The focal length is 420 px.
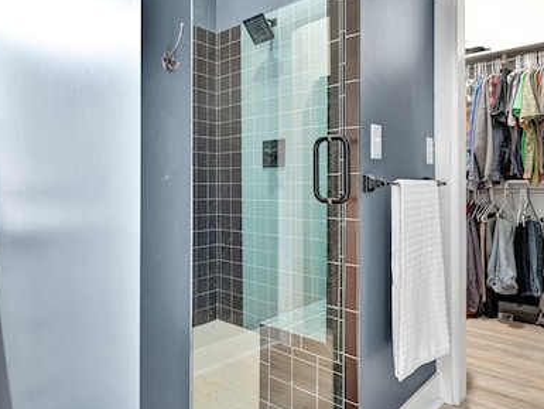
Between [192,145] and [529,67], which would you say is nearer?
[192,145]

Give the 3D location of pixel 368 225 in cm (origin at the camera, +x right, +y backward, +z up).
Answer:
(34, -159, -7)

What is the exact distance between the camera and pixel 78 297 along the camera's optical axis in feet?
3.37

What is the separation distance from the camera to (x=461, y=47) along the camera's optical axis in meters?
2.20

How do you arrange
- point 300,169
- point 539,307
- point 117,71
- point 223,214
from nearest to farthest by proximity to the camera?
point 117,71
point 223,214
point 300,169
point 539,307

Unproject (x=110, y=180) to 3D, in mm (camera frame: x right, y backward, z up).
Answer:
(-363, -913, 54)

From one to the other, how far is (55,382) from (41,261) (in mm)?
333

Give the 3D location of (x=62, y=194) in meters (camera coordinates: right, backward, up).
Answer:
(-0.56, -1.08, 0.03)

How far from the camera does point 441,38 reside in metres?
2.14

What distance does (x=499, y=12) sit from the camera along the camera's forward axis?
11.9 feet

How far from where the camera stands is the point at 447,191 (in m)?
2.19

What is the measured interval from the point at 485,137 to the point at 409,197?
2354mm

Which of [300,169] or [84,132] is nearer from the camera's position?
[84,132]

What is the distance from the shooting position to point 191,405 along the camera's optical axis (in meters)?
0.98

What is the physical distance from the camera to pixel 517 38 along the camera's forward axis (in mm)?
3652

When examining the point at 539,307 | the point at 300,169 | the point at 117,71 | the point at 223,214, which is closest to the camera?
the point at 117,71

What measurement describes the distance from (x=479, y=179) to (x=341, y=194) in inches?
104

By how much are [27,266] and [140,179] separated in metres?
0.68

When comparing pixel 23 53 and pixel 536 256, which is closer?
pixel 23 53

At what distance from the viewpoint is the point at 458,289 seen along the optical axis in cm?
223

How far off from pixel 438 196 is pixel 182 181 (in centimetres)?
155

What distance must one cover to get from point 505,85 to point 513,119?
29cm

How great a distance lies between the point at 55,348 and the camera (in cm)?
111
